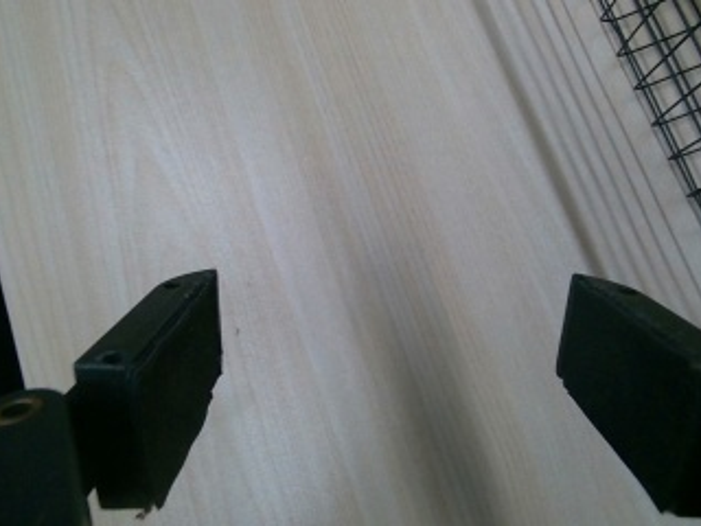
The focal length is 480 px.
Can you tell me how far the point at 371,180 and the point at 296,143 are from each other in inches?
1.23

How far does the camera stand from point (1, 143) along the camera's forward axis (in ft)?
0.624

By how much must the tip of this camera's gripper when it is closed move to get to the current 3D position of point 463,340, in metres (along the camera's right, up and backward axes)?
(0.031, -0.020, -0.047)

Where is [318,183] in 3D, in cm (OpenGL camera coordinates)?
(-1.1, 2.9, -17.2)

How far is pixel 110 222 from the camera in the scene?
0.180 metres

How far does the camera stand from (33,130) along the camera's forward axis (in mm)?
189

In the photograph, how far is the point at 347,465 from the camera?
0.159m

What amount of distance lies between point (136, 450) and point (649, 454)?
0.252 feet

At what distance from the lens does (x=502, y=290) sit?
0.160 meters

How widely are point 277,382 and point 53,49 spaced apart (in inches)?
6.47

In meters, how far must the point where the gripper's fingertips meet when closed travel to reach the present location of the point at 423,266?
0.055

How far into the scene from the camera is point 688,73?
16.2cm

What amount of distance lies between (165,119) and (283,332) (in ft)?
0.310

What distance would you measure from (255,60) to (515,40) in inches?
3.79

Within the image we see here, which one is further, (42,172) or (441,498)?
(42,172)

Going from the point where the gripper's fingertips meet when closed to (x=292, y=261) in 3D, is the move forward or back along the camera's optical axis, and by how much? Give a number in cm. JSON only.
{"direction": "forward", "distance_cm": 5.8}

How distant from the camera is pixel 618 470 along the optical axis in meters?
0.150

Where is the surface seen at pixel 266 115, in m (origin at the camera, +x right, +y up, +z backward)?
(-0.032, 0.056, -0.178)

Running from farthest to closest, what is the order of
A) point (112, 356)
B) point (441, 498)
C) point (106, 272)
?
point (106, 272)
point (441, 498)
point (112, 356)

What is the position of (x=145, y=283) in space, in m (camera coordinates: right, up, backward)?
(-0.076, -0.008, -0.175)

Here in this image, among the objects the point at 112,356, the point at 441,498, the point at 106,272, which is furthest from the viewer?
the point at 106,272

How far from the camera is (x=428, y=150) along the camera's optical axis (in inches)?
6.66

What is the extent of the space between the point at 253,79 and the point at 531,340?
13.8 cm

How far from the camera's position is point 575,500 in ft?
0.492

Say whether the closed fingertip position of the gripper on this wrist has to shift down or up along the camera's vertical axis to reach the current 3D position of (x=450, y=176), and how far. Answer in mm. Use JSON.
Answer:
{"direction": "up", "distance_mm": 37}

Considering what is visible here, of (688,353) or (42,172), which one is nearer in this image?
(688,353)

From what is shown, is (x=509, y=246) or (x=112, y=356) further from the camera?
(x=509, y=246)
